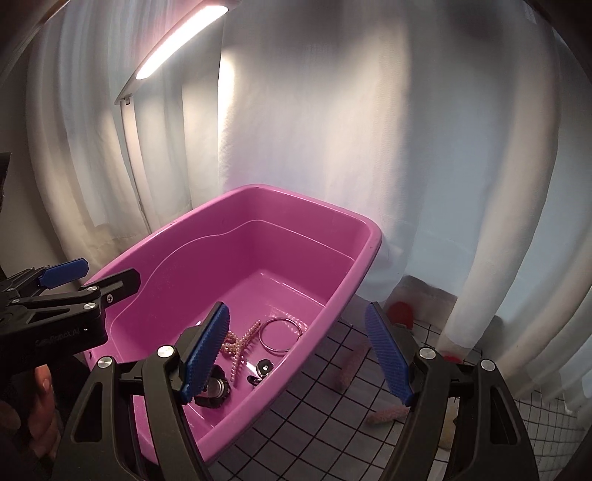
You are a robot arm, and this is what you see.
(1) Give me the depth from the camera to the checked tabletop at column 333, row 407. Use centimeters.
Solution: Approximately 27.3 cm.
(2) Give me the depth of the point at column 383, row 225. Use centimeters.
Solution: Approximately 27.8 cm.
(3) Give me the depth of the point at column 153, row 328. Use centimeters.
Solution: Approximately 29.4 cm.
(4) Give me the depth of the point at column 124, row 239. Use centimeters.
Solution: Approximately 46.7 cm.
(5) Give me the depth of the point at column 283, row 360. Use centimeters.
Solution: Approximately 15.2 cm.
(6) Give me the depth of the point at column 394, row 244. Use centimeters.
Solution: Approximately 27.7 cm.
